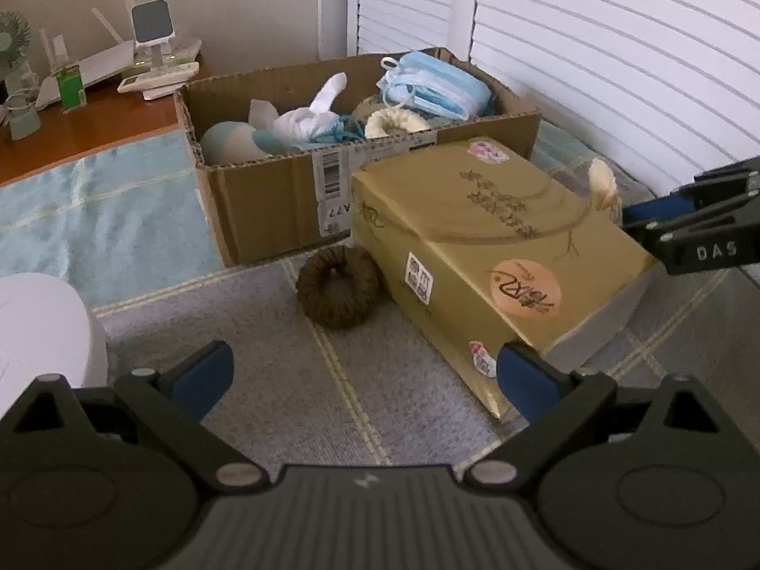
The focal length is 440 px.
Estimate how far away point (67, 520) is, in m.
0.040
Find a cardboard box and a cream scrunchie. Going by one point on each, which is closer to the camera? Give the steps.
Cardboard box: pixel (486, 250), depth: about 17.3 cm
Cream scrunchie: pixel (389, 121), depth: about 28.1 cm
Compare the depths: 17.3 < 28.1
Closer to the camera: cardboard box
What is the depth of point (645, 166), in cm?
34.0
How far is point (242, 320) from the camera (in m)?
0.219
